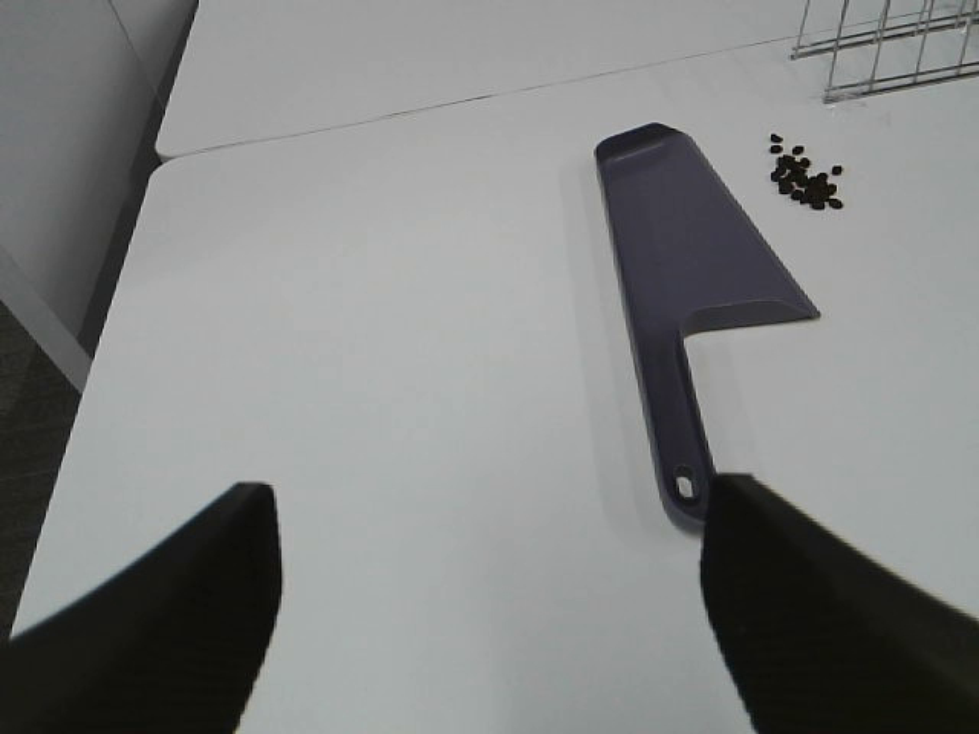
What's the approach distance from the fingertips to the dustpan (cm)?
Answer:
37.0
Could you tell me how far to the left or right the dustpan is from the fingers (cm)?
Answer:
right 14.3
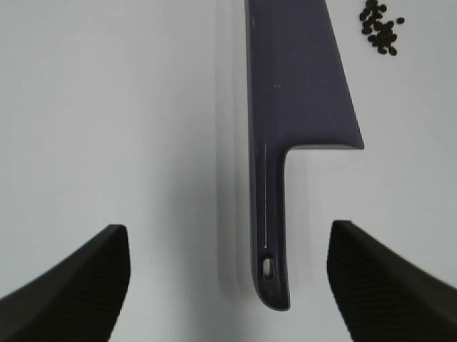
What's the approach distance from the fingertips to the dustpan @ (300, 85) (cm)?
Answer:
26.2
Could you tell me how far to the left or right the dustpan @ (300, 85) is from the fingers (cm)?
Answer:
right 7.9
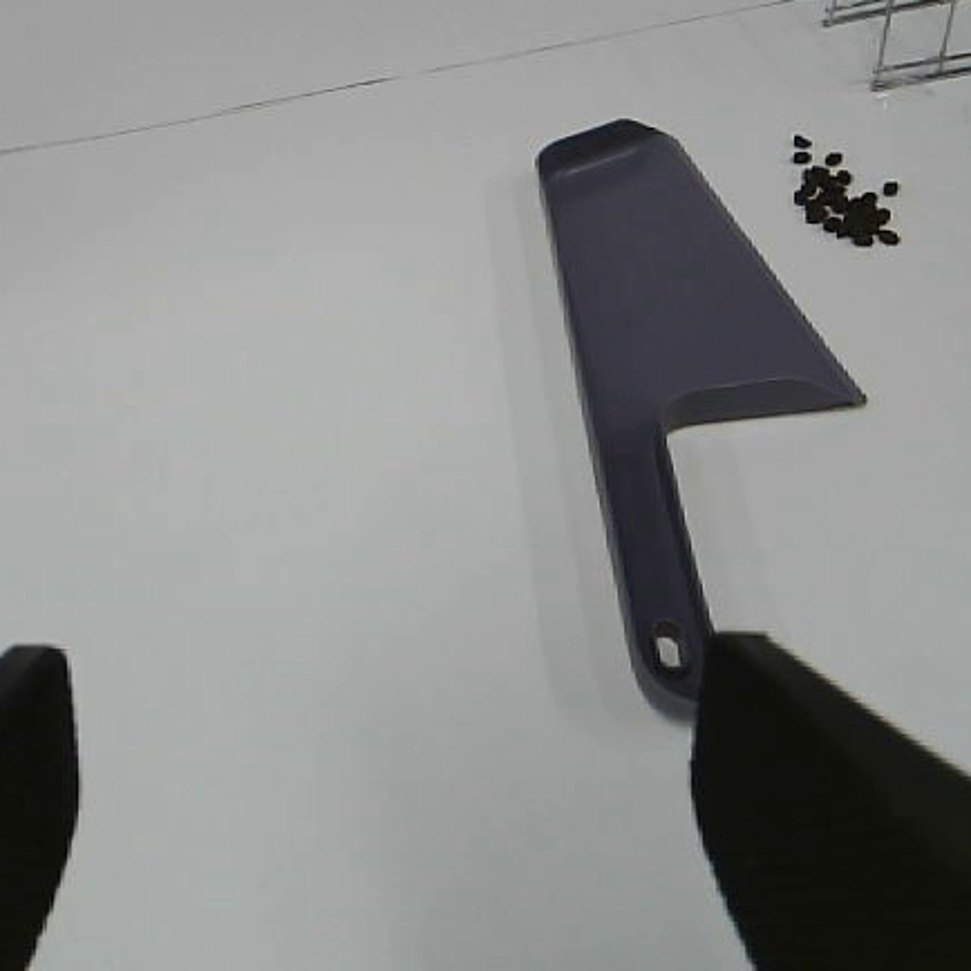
What's the approach distance from the fingertips to the dustpan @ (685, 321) (cm)?
Answer:
38.1
Could you tell me how far to the left or right the dustpan is from the fingers (cm)?
Answer:
right 14.4
